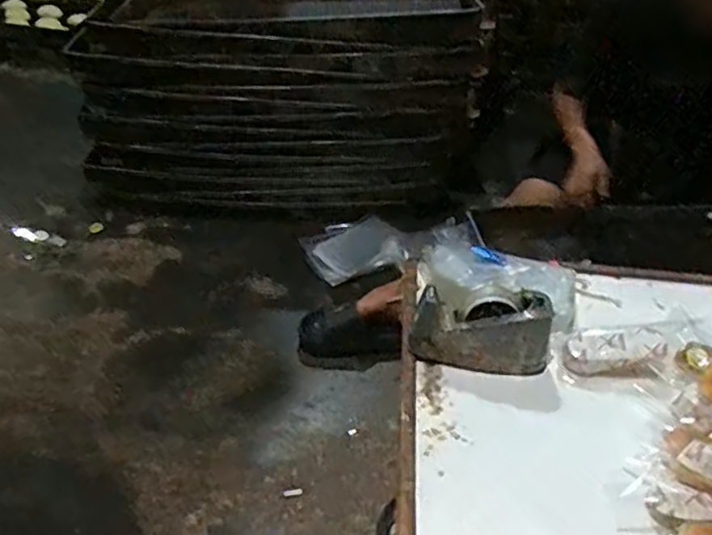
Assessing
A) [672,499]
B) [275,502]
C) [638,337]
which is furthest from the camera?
[275,502]

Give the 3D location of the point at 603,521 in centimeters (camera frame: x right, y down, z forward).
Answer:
(30.4, 31.2, 77.2)

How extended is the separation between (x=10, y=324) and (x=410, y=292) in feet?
3.601

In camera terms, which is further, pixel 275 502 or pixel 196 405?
pixel 196 405

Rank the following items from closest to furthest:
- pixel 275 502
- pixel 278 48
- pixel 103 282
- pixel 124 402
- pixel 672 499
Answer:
pixel 672 499 → pixel 275 502 → pixel 124 402 → pixel 278 48 → pixel 103 282

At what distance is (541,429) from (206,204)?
1.200 metres

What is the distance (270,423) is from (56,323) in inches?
25.65

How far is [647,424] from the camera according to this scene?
0.868 m

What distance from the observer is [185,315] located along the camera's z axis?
5.677ft

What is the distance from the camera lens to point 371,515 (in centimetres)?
106.5

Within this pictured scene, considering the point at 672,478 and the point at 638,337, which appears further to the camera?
the point at 638,337

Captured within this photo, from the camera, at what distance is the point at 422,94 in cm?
163.2

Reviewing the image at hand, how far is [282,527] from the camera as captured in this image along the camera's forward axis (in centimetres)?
107.7

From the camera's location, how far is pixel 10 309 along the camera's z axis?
1.629 metres

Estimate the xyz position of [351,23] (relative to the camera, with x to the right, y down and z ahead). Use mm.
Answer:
(-10, -553, 1425)

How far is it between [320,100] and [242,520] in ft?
3.336

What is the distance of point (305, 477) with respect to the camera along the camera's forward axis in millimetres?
1118

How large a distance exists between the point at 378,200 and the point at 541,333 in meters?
0.990

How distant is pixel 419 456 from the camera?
83.6 centimetres

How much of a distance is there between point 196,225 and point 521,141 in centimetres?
105.8

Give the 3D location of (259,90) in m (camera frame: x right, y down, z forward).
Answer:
(-0.243, -0.447, 1.580)

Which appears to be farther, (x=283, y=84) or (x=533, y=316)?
(x=283, y=84)

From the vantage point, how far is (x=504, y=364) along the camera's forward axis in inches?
37.70
